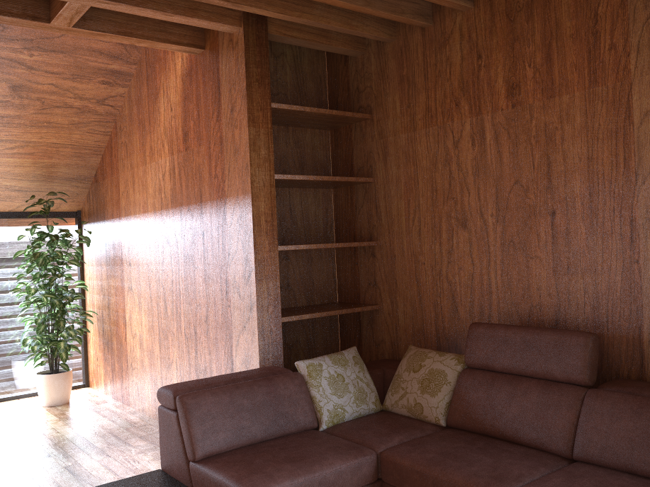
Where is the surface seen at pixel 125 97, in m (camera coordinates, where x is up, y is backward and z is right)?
(1.07, -4.64, -1.46)

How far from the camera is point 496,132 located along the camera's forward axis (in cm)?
300

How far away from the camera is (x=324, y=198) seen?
403 cm

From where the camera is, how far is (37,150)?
481 centimetres

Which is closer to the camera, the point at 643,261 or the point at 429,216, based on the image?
the point at 643,261

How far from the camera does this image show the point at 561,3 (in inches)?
106

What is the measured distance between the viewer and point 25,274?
5388 millimetres

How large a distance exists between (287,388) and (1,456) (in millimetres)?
2014

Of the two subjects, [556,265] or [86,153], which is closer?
[556,265]

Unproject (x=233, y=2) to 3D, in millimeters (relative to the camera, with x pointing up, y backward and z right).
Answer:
(1117, -2924, -422)

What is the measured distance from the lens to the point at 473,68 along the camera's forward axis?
3.10m

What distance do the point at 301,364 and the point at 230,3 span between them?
5.68ft

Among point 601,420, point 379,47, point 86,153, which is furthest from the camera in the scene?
point 86,153

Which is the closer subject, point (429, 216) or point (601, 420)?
point (601, 420)

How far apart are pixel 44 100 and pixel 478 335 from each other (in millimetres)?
3371

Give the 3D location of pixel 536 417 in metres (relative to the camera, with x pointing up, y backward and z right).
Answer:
(-0.69, -2.46, 0.84)

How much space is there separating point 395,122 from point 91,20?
1677mm

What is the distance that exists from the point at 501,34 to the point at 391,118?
32.7 inches

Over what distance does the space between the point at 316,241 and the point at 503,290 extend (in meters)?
1.36

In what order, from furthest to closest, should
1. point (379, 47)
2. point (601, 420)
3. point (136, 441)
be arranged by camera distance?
point (136, 441), point (379, 47), point (601, 420)

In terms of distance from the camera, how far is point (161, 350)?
4271 mm

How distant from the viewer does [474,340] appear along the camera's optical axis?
286 centimetres

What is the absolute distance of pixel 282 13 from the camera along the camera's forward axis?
3084mm
